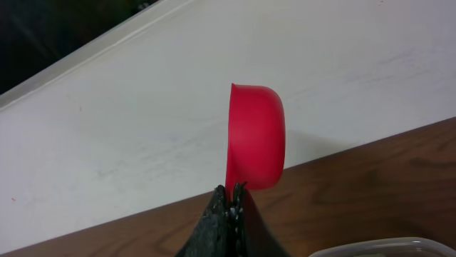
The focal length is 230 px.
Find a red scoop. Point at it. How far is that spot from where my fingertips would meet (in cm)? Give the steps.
Where the fingertips would meet: at (225, 212), depth ≈ 9.5 cm
Red scoop: at (257, 121), depth ≈ 10.0 cm
Forward = object depth - fingertip depth = 10.0 - 9.5 = 0.5 cm
Right of the fingertips ≈ 1.4 cm
Down from the fingertips ≈ -3.8 cm
Distance = sqrt(forward^2 + right^2 + down^2) = sqrt(0.5^2 + 1.4^2 + (-3.8)^2) = 4.1 cm
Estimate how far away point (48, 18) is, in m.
1.232
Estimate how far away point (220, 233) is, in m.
0.066
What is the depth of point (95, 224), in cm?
62.6
